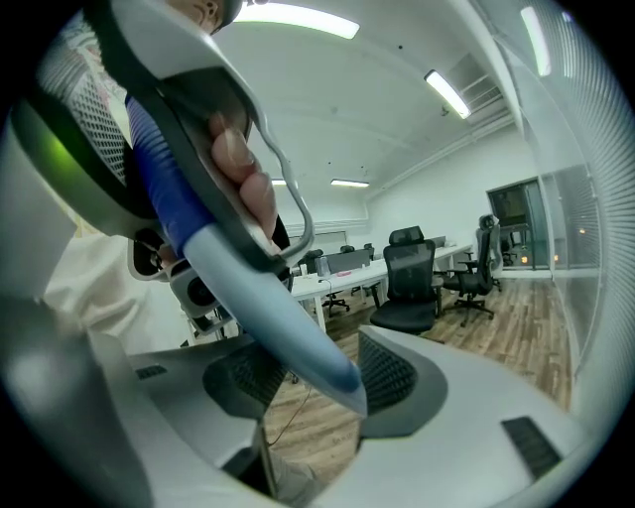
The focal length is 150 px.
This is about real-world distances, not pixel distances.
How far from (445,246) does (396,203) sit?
212.8 centimetres

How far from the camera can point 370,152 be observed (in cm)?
357.2

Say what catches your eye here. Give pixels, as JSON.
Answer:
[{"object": "pale blue handle", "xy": [263, 297]}]

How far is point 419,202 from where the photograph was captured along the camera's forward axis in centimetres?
371.6

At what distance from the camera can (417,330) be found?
3.237ft

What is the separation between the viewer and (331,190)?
5211 millimetres

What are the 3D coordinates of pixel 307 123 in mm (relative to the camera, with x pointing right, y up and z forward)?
(-244, 2669, 2506)

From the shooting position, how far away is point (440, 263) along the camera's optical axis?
3.623 m

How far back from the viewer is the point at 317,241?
5319 millimetres

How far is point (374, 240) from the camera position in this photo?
5.654 meters

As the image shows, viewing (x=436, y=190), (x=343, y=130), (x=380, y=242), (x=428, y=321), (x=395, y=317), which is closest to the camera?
(x=428, y=321)

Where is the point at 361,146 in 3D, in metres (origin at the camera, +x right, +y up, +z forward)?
(1.101, 2.787, 3.335)

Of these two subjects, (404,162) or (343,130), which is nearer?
(343,130)

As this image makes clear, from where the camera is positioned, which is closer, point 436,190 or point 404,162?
point 436,190

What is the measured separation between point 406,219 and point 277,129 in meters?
4.219

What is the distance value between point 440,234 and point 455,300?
2019mm

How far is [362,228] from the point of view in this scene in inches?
229.35

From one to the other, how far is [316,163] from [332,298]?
3624mm
